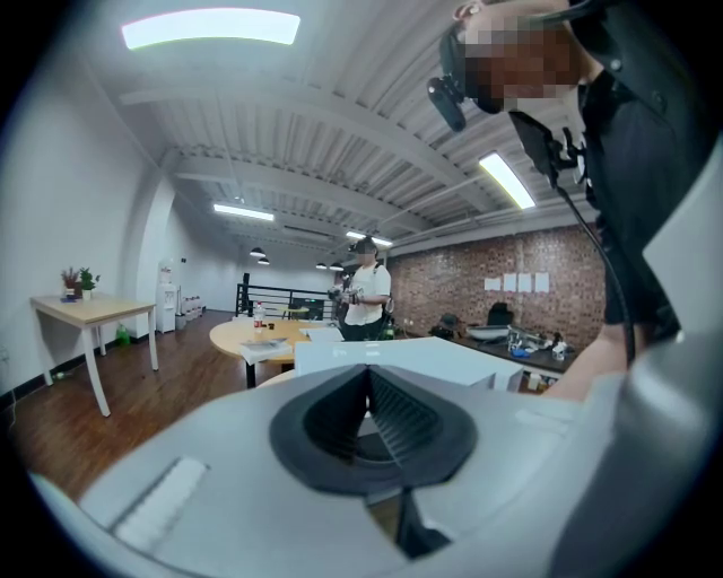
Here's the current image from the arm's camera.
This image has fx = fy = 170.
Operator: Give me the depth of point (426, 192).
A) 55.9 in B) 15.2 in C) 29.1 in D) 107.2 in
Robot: D)
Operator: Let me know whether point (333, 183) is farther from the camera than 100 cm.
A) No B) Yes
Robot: B)
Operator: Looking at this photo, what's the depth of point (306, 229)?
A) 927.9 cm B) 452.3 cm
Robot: B)
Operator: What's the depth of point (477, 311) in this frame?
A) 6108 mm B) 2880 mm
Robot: B)
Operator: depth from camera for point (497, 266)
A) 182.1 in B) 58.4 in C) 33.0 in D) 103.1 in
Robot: D)
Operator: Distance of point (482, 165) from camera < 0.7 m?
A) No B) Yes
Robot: A)
